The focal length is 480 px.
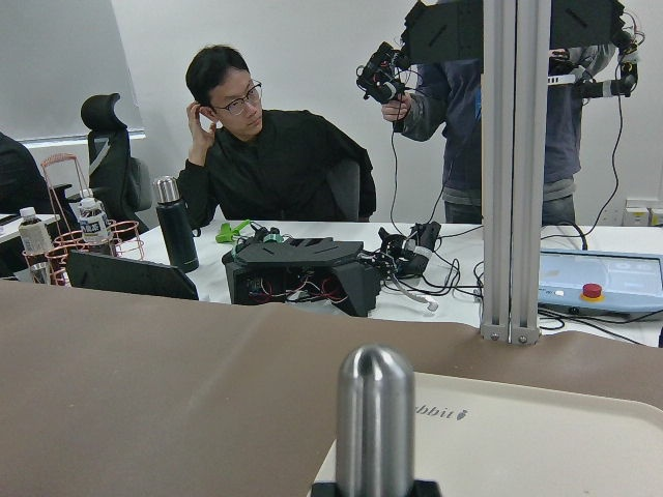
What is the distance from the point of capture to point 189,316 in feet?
2.56

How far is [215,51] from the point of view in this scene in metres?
1.31

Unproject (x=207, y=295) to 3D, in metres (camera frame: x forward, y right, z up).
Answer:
(1.044, -0.272, -0.106)

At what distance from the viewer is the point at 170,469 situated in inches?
18.82

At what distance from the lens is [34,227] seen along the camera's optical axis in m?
1.15

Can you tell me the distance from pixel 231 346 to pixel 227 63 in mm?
915

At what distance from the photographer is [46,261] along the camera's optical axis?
3.711ft

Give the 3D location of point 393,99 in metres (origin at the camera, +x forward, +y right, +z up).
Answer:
(1.346, 0.170, 0.414)

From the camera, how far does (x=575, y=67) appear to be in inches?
47.26

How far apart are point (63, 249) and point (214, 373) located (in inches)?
31.00

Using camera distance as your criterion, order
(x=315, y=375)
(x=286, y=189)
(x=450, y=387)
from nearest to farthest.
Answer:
(x=450, y=387) → (x=315, y=375) → (x=286, y=189)

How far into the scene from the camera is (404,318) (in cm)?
89.9

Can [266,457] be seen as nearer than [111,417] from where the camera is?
Yes

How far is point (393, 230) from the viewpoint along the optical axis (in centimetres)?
130.5

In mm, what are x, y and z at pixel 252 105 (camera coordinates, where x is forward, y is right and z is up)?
(1398, -234, 414)

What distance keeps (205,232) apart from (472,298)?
3.006ft

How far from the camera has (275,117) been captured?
1.55 m

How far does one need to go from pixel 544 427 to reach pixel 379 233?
65.0 centimetres

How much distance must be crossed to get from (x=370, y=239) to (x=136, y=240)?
0.70 metres

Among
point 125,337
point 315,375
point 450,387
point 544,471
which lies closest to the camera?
point 544,471

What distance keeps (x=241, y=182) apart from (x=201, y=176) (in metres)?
0.13

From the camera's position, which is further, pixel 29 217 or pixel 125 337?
pixel 29 217

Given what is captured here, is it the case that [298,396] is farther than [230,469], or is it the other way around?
[298,396]
